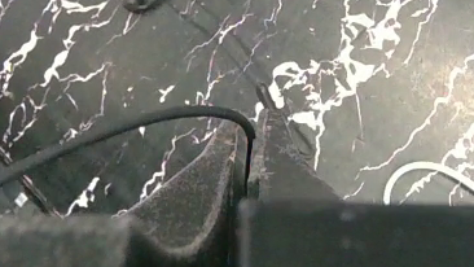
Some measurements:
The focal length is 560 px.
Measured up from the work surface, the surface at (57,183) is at zero inches.
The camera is sixteen inches above the work surface.
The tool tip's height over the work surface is ten inches.
